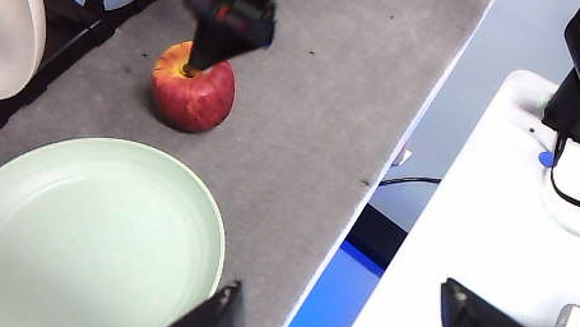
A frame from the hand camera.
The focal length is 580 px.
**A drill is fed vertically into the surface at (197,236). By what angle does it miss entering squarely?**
Approximately 26°.

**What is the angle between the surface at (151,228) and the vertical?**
Approximately 88°.

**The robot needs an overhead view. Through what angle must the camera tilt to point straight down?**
Approximately 31°.

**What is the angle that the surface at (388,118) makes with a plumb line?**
Approximately 90°.

